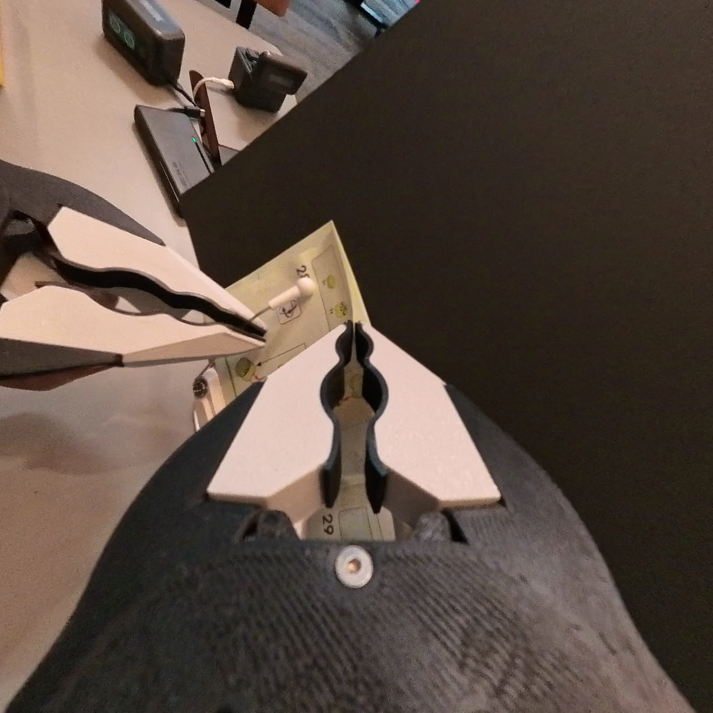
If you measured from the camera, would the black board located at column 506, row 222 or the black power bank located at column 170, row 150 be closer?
The black board
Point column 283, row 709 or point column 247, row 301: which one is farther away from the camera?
Point column 247, row 301
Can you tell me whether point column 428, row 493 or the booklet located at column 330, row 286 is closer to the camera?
Point column 428, row 493
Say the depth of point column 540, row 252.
0.12 m
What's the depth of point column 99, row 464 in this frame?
0.26 m
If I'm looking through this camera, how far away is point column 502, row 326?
0.13 m
